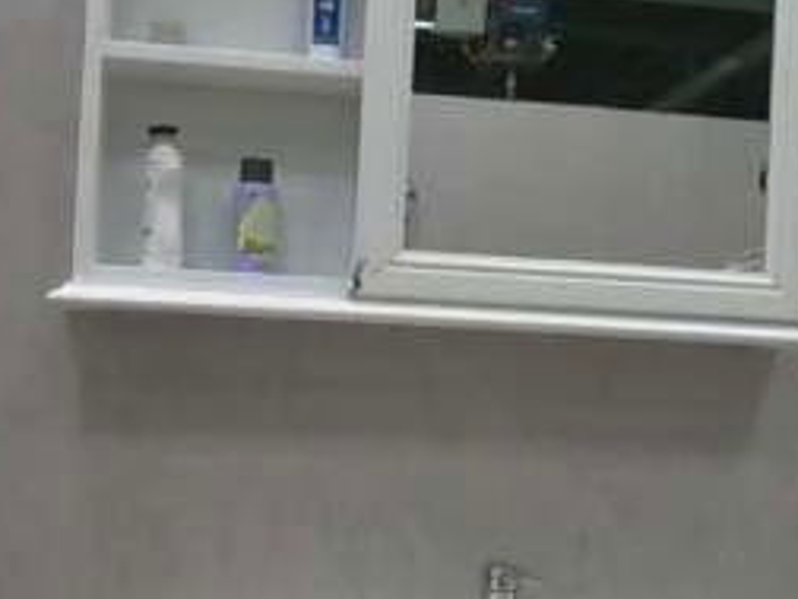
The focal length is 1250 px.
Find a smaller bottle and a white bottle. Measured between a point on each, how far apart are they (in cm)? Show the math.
Smaller bottle: pixel (258, 207), depth ≈ 125.7 cm
White bottle: pixel (166, 160), depth ≈ 124.6 cm
Offset across the image ≈ 10.2 cm
Depth offset = 125.7 - 124.6 = 1.1 cm
Total distance = √(offset across the image² + depth offset²) = √(10.2² + 1.1²) = 10.3 cm
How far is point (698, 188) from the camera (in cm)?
130.6
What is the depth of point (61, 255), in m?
1.31
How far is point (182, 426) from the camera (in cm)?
132.7
